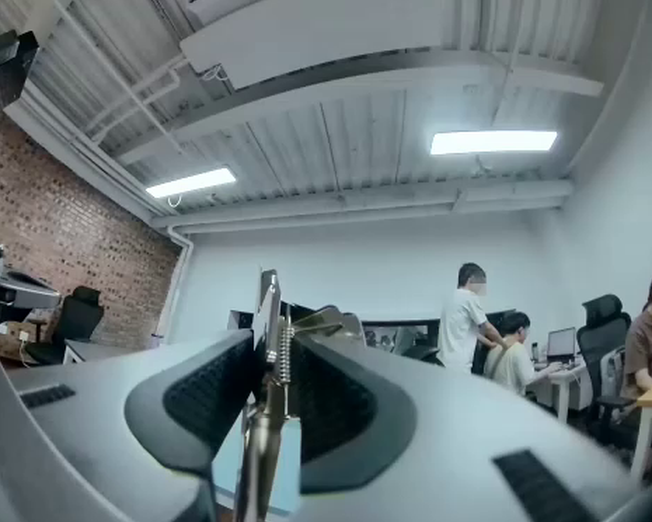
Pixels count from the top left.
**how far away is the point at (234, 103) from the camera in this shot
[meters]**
1.14 m

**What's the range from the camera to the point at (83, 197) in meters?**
1.28 m

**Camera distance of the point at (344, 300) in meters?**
2.42 m

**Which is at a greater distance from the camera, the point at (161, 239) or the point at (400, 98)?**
the point at (161, 239)

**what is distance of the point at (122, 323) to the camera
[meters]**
1.86 m

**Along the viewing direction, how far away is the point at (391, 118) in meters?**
1.55 m

